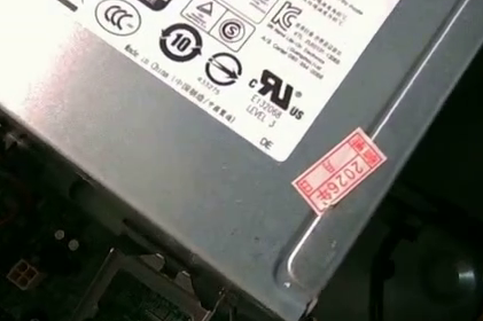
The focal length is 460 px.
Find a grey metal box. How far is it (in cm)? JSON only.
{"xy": [208, 192], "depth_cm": 6.9}
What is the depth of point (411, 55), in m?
0.077
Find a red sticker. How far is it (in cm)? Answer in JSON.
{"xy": [356, 157], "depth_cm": 7.3}
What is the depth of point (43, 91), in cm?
7.0
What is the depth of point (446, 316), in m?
0.221
